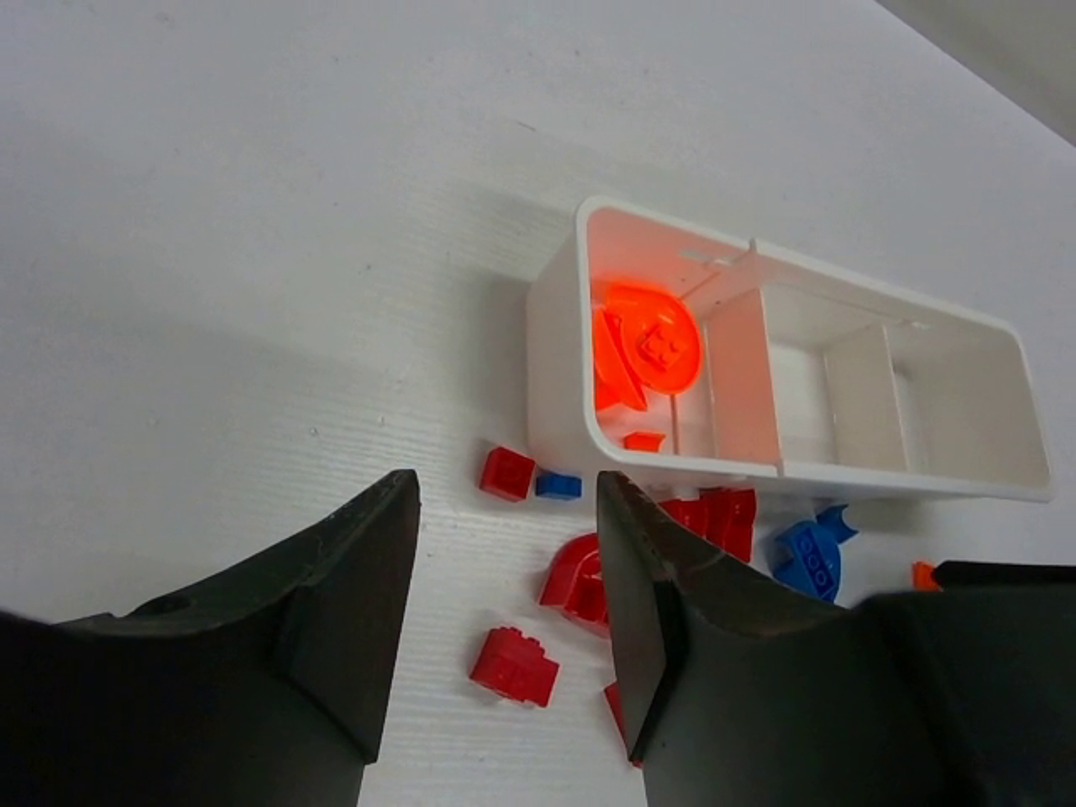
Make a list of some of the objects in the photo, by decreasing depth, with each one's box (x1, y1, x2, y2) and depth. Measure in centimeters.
- white divided storage bin: [526, 197, 1051, 501], 35.7 cm
- blue plastic block: [815, 504, 859, 545], 33.3 cm
- blue plastic toy: [773, 504, 857, 602], 29.8 cm
- orange plastic block: [624, 430, 666, 452], 28.9 cm
- red plastic block: [701, 489, 757, 563], 28.8 cm
- orange round plastic piece: [607, 284, 703, 395], 28.8 cm
- orange round plastic piece: [592, 309, 647, 412], 27.0 cm
- orange plastic block: [593, 370, 620, 412], 26.9 cm
- blue plastic block: [535, 472, 582, 501], 25.7 cm
- red plastic block: [479, 447, 536, 501], 24.9 cm
- red plastic block: [540, 533, 609, 636], 24.2 cm
- red plastic block: [469, 627, 560, 708], 22.6 cm

